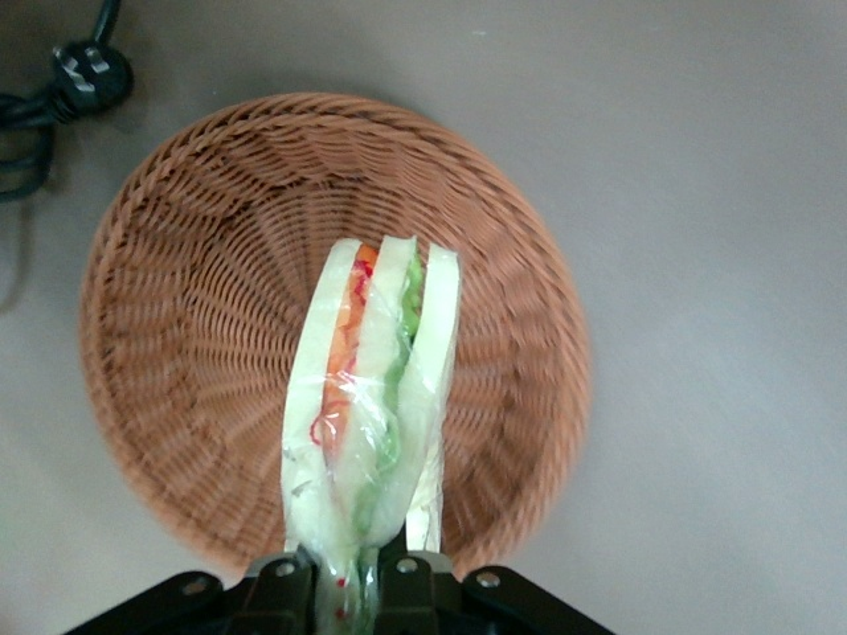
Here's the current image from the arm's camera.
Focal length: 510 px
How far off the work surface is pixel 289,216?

Approx. 1.8cm.

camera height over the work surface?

Approx. 31.5cm.

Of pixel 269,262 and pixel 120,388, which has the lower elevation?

Pixel 269,262.

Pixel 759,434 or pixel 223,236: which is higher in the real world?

Pixel 223,236.

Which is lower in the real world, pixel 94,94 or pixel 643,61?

Pixel 643,61.

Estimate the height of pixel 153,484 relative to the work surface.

Approx. 6.5cm.

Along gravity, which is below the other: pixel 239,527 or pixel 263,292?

Pixel 263,292.

